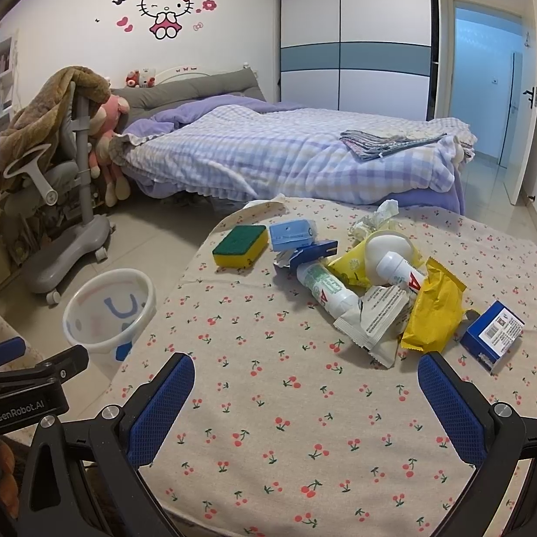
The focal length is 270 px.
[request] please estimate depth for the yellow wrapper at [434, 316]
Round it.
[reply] 27 cm
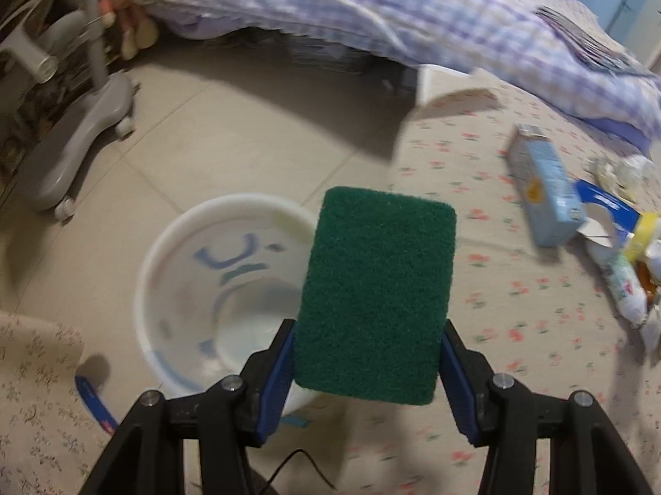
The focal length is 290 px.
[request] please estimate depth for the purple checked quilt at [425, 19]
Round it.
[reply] 39 cm
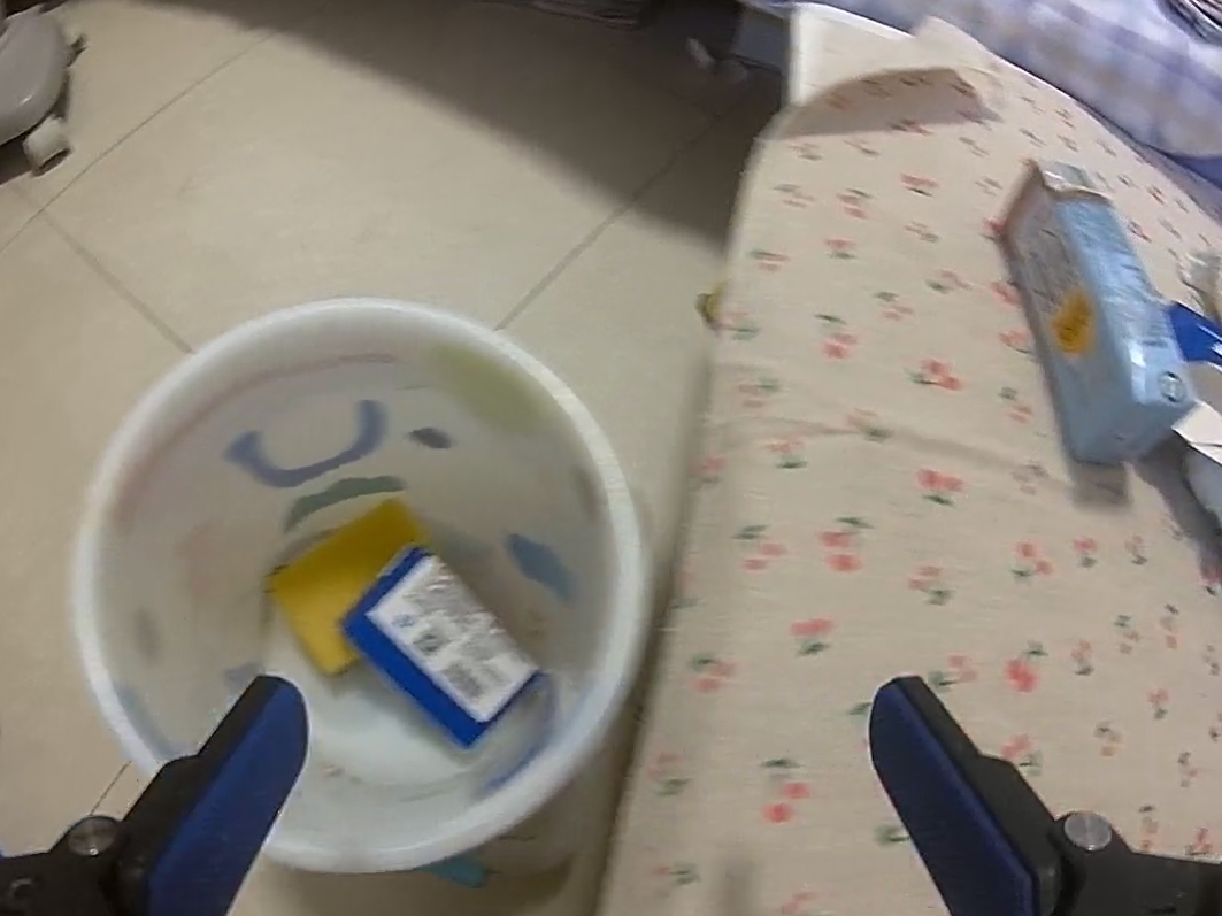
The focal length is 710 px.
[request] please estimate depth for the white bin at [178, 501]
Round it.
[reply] 24 cm
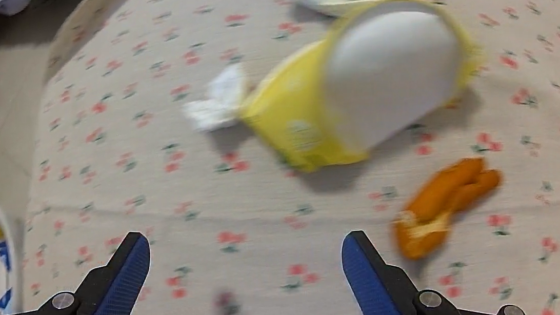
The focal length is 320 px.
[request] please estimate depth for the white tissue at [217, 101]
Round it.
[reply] 19 cm
